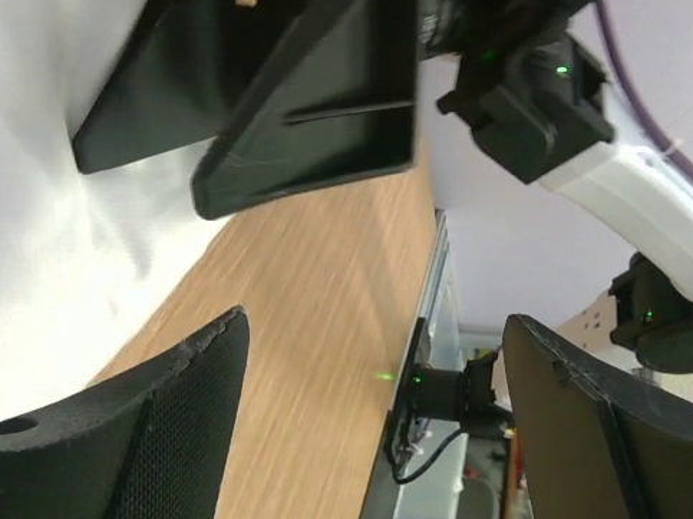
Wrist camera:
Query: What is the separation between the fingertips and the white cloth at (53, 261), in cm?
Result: Around 10.0 centimeters to the white cloth at (53, 261).
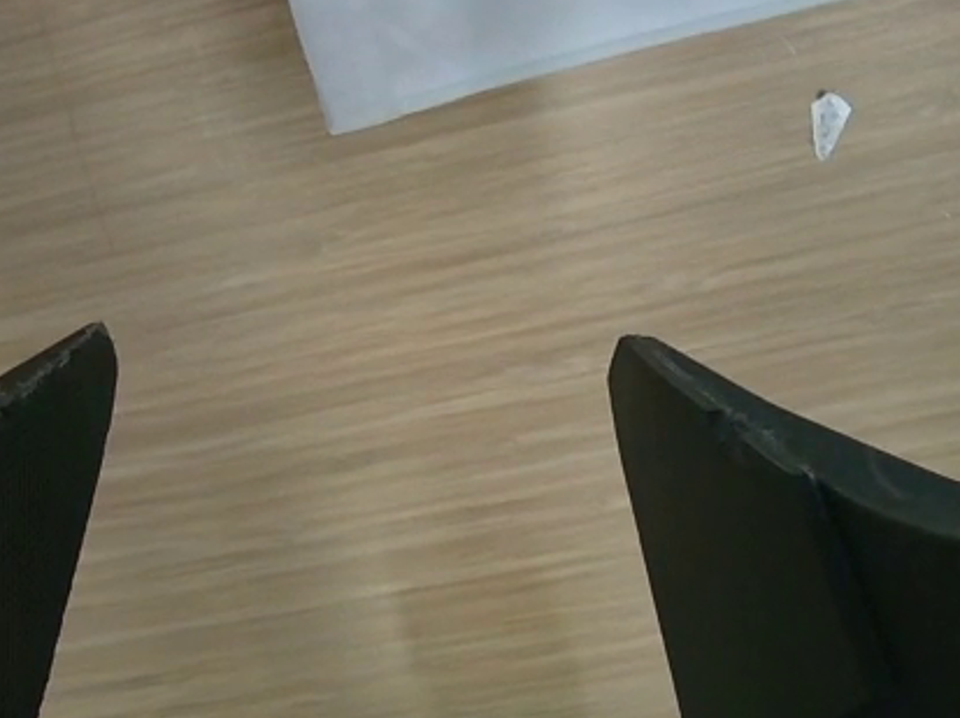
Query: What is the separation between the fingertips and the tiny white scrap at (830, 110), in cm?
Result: Around 13.3 centimeters to the tiny white scrap at (830, 110).
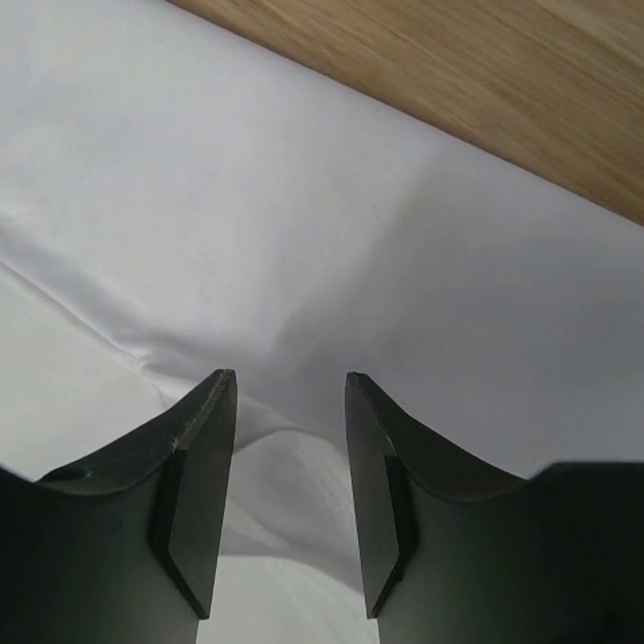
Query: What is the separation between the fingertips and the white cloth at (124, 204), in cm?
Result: Around 9.2 centimeters to the white cloth at (124, 204).
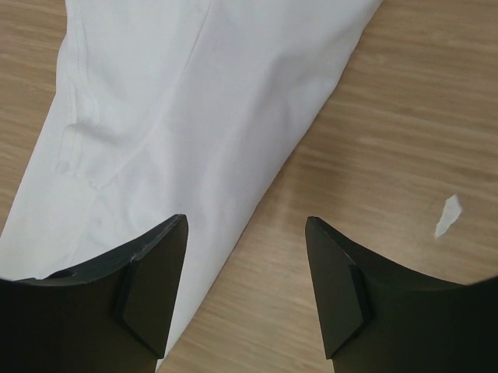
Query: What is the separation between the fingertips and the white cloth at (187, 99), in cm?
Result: Around 12.5 centimeters to the white cloth at (187, 99).
